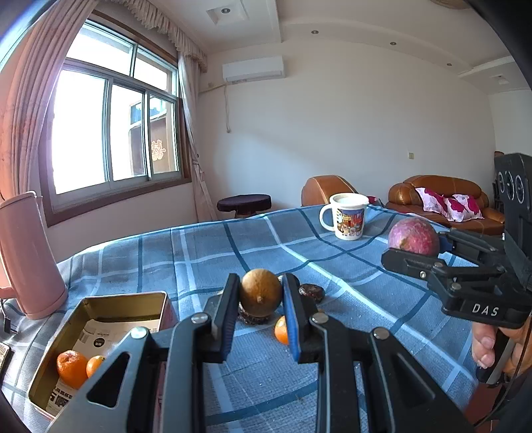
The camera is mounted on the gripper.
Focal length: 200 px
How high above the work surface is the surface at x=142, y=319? about 0.0 centimeters
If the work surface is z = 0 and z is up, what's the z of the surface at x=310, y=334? about 11.7 centimeters
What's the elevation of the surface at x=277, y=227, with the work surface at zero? about 2.8 centimeters
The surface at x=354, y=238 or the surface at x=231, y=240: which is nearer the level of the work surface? the surface at x=354, y=238
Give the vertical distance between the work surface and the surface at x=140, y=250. about 3.5 centimeters
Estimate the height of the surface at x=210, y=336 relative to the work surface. about 12.1 centimeters
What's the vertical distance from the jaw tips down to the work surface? about 10.9 centimeters
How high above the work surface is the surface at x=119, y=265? about 2.1 centimeters
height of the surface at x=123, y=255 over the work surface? about 3.4 centimeters
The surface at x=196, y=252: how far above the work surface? about 1.8 centimeters
